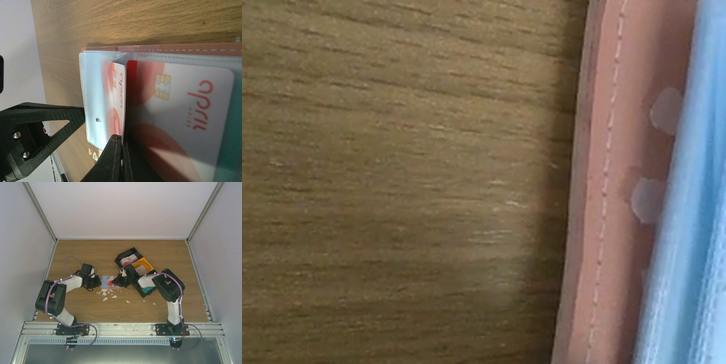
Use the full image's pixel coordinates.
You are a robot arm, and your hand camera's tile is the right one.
the depth at the surface at x=265, y=59 (metres)? Return JSON.
Answer:
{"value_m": 0.081}
distance from camera to the surface at x=530, y=97 (metres)? Return JSON.
Answer:
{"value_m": 0.093}
What distance separates the surface at x=458, y=148 from the camera (metres)? Return JSON.
Answer:
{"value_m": 0.091}
Would you say the surface at x=316, y=250 sits under 0.04 metres away from the camera? Return JSON.
Answer:
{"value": false}
i need the depth for the surface at x=442, y=39
Use metres. Return JSON.
Answer:
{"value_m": 0.088}
what depth is the surface at x=346, y=229 at
Use metres. Return JSON.
Answer:
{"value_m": 0.087}
Estimate the distance from the camera to the surface at x=293, y=161. Use metres. Return JSON.
Answer:
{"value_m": 0.084}
